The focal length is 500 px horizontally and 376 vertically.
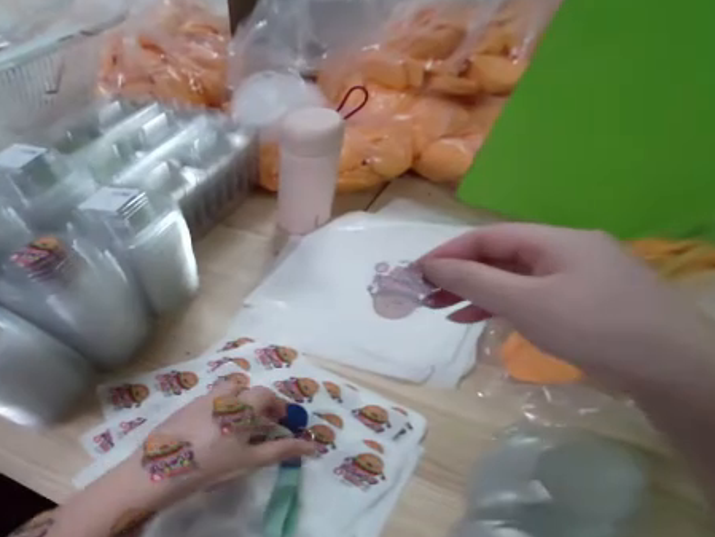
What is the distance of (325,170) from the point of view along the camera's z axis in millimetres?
543

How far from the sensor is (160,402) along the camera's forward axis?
0.398 meters

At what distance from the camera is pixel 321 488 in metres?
0.368

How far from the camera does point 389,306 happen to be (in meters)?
0.281

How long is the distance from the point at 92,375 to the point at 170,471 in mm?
187

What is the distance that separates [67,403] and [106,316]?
0.113m

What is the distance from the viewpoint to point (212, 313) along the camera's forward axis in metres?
0.501

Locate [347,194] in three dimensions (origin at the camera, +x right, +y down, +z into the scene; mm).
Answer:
(-18, -110, 643)

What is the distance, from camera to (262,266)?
1.830ft

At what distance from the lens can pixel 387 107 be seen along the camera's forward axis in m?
0.639

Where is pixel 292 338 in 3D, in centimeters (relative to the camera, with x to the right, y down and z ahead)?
(-6.0, 8.7, 47.6)

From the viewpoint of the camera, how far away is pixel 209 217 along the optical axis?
568mm

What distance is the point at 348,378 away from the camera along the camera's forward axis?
1.497ft

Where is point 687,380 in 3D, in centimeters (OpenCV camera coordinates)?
(10.9, 5.4, 20.9)
